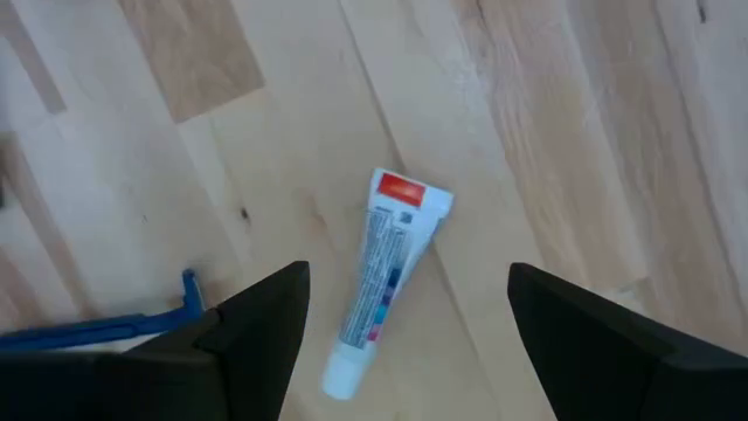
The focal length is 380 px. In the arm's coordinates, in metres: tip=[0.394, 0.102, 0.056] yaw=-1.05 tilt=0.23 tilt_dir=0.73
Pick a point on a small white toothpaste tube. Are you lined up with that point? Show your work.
Small white toothpaste tube: at (409, 205)
Spot straight below the gripper: (406, 239)
Offset right in the image ≈ 0.001 m
Offset up in the image ≈ 0.014 m
Image right, in the arm's axes = (cos(yaw), sin(yaw)) = (cos(-1.05), sin(-1.05)) = (0.498, -0.867)
Image up, in the arm's axes = (-sin(yaw), cos(yaw)) = (0.867, 0.498)
Move = offset right × image right + offset up × image up = 0.001 × (0.498, -0.867) + 0.014 × (0.867, 0.498) = (0.013, 0.006) m
Target = tip + move = (0.394, 0.102) + (0.013, 0.006) = (0.407, 0.108) m
Distance to move = √(0.013² + 0.006²) = 0.014 m
Lined up (within 0.02 m)? 0.014 < 0.02, so yes
